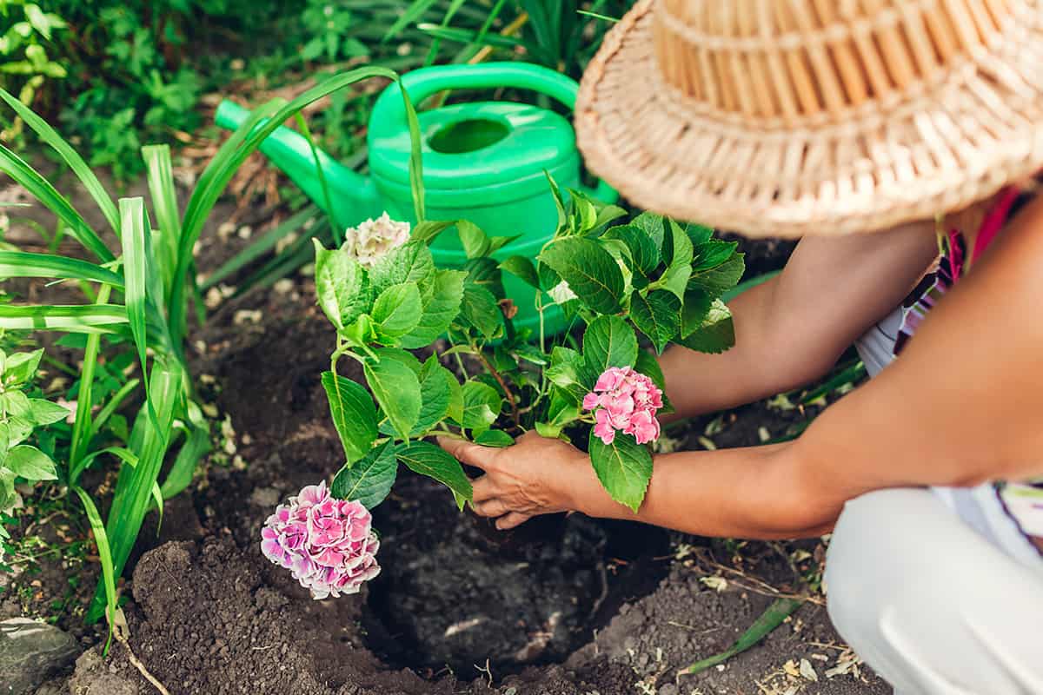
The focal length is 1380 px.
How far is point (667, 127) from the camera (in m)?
1.102
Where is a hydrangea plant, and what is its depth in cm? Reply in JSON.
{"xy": [502, 356], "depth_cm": 144.9}
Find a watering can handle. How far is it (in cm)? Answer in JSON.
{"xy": [479, 82], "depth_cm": 154.8}
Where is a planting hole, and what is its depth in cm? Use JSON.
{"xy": [499, 584], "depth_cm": 161.2}
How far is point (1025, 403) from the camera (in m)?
1.092
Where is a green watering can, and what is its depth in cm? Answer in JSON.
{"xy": [454, 166], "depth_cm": 153.8}
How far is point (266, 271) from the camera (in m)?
1.872
